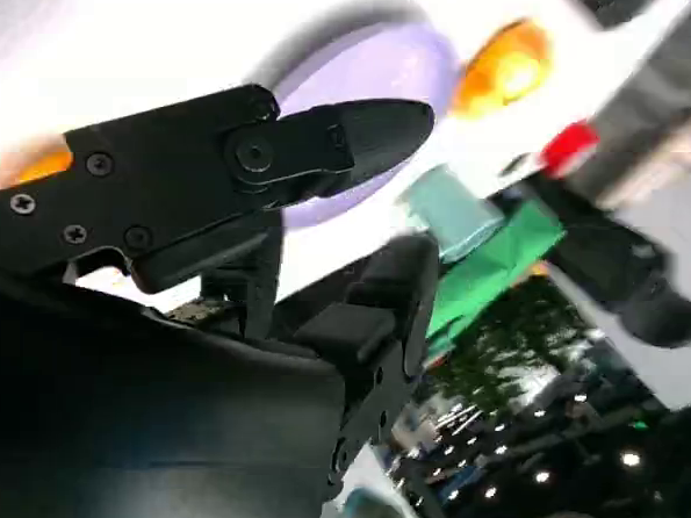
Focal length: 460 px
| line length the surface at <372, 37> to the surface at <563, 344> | 4.6 m. |
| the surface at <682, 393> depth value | 2.6 m. |
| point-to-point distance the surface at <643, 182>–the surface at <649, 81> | 0.5 m. |
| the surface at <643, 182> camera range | 2.0 m. |
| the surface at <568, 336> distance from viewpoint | 4.3 m. |
